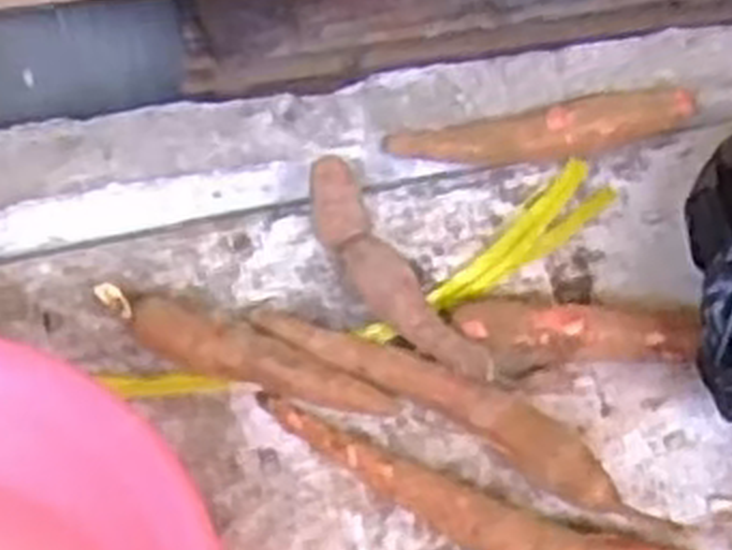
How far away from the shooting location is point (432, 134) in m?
0.798

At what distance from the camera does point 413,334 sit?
703 mm

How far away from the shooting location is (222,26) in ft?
5.649

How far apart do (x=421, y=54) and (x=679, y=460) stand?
3.915 feet

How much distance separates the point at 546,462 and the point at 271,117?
1.123 ft

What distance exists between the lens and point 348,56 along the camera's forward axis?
175.8 centimetres

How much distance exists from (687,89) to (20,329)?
44.7 cm

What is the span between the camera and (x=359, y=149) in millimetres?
832

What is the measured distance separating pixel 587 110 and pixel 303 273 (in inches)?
8.21

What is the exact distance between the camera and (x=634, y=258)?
0.746 m

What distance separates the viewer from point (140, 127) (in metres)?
0.868

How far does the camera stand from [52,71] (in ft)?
3.952

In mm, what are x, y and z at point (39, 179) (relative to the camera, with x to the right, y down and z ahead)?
(-209, -61, 846)

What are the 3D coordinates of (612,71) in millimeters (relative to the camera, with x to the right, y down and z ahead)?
(170, -138, 835)

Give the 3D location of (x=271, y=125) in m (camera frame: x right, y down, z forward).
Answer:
(-0.060, -0.099, 0.848)

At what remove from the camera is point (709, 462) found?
0.641 meters
